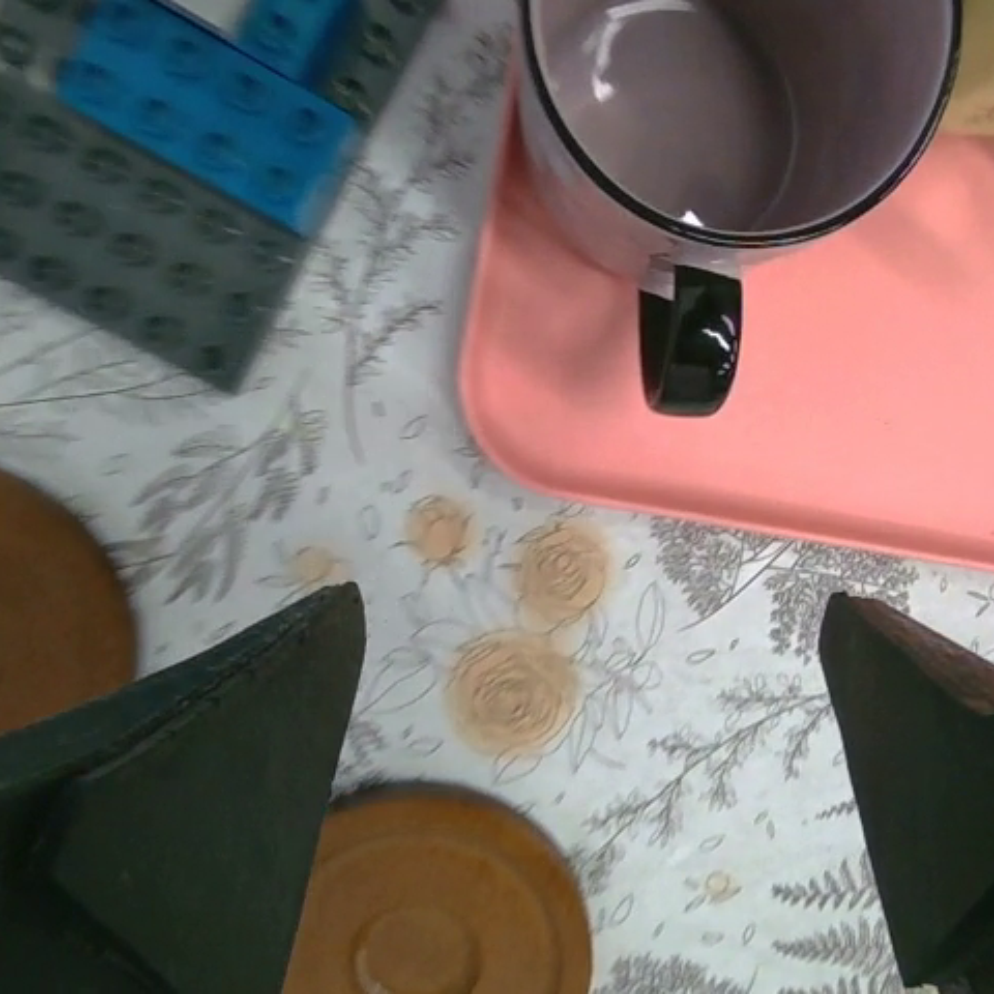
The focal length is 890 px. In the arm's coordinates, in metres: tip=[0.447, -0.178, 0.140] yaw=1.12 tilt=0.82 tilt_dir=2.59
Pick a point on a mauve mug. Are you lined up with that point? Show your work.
Mauve mug: at (727, 114)
Where the gripper would land if lowered vertically: (558, 543)
Error right in the picture ≈ 0.049 m
Error up in the picture ≈ 0.125 m
Picture right, in the arm's axes = (cos(yaw), sin(yaw)) = (cos(1.12), sin(1.12)) = (0.436, 0.900)
Picture up, in the arm's axes = (-sin(yaw), cos(yaw)) = (-0.900, 0.436)
Move = error right × picture right + error up × picture up = 0.049 × (0.436, 0.900) + 0.125 × (-0.900, 0.436) = (-0.091, 0.099) m
Target = tip + move = (0.447, -0.178) + (-0.091, 0.099) = (0.356, -0.079) m
Distance to move = √((-0.091)² + 0.099²) = 0.134 m
Lined up (within 0.02 m)? 0.134 ≥ 0.02, so no
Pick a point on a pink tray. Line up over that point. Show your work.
Pink tray: at (947, 425)
Where the gripper would land if lowered vertically: (558, 543)
Error right in the picture ≈ 0.121 m
Error up in the picture ≈ 0.035 m
Picture right, in the arm's axes = (cos(yaw), sin(yaw)) = (cos(1.12), sin(1.12)) = (0.436, 0.900)
Picture up, in the arm's axes = (-sin(yaw), cos(yaw)) = (-0.900, 0.436)
Move = error right × picture right + error up × picture up = 0.121 × (0.436, 0.900) + 0.035 × (-0.900, 0.436) = (0.021, 0.124) m
Target = tip + move = (0.447, -0.178) + (0.021, 0.124) = (0.468, -0.054) m
Distance to move = √(0.021² + 0.124²) = 0.126 m
Lined up already (within 0.02 m)? 0.126 ≥ 0.02, so no
